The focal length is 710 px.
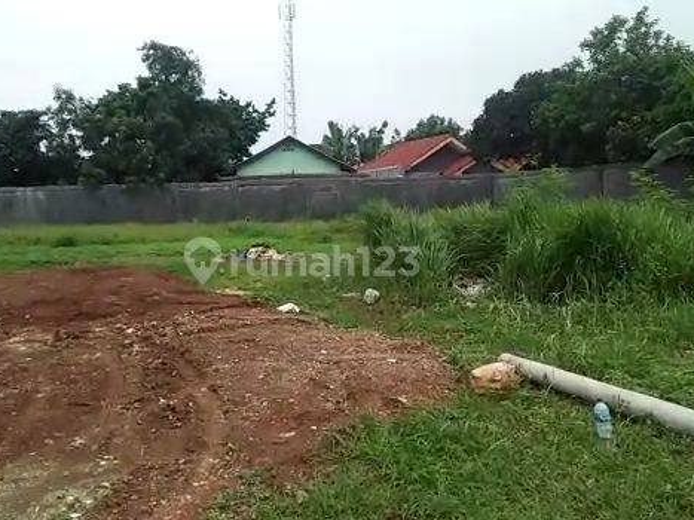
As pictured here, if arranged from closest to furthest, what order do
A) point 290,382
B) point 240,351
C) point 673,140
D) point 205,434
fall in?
point 205,434, point 290,382, point 240,351, point 673,140

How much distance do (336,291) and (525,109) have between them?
21561 mm

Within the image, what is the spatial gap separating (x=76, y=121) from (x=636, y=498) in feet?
67.8

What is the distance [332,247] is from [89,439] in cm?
700

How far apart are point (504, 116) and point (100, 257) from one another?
19795mm

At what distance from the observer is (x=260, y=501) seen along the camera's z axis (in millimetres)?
2923

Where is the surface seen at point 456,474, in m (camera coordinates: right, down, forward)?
(0.47, 0.92, 3.09)

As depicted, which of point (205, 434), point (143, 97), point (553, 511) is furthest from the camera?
point (143, 97)

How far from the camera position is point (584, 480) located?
9.92ft

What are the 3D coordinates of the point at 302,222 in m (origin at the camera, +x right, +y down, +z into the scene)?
(-1.05, -0.89, 16.64)

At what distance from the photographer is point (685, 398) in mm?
3914

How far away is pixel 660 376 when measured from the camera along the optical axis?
4225mm

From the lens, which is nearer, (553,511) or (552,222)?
(553,511)

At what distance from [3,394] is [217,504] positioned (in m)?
2.20

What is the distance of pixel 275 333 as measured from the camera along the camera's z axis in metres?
5.64

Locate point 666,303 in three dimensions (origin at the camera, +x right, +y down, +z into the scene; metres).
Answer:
(2.50, 0.34, 5.76)

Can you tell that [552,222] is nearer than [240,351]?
No

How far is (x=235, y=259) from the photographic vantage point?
1040cm

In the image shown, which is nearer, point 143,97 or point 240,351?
point 240,351

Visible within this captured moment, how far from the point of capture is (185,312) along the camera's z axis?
263 inches

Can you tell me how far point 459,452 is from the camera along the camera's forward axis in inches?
130

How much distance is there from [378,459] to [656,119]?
51.2 feet

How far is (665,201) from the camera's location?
8655mm
